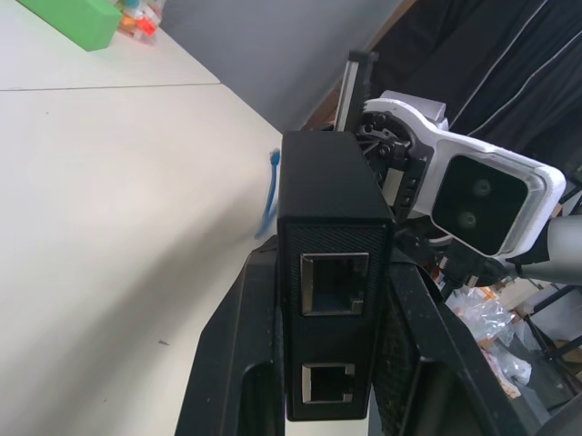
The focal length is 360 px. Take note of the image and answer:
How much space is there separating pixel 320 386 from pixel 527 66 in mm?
970

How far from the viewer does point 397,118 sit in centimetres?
17.0

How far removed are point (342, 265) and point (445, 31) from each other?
3.105 ft

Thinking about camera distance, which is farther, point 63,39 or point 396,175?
point 63,39

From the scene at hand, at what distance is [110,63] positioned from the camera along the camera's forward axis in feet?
1.455

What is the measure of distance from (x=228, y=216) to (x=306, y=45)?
66.8cm

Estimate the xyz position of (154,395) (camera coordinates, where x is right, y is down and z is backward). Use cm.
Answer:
(-7.7, 9.9, -19.9)

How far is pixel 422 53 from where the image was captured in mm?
850

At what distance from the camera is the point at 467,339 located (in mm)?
61

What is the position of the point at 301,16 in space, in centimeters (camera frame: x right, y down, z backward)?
(2.4, -48.2, -84.4)

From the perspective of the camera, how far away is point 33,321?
185mm

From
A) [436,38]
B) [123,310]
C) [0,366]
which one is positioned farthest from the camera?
[436,38]

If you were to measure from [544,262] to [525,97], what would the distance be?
0.704 meters

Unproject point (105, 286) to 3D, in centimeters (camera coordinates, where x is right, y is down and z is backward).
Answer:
(-11.8, 4.3, -22.6)

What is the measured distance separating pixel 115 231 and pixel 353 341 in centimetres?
23.6

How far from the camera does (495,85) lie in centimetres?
82.4

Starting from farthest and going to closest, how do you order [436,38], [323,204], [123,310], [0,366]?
[436,38], [123,310], [0,366], [323,204]

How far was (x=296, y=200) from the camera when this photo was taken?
7.2 centimetres

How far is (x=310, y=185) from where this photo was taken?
0.078m

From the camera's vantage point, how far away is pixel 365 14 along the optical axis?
851 mm

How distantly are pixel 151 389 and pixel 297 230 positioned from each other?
0.181 m

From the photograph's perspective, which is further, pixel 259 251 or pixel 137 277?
pixel 137 277

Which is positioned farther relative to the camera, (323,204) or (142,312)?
(142,312)
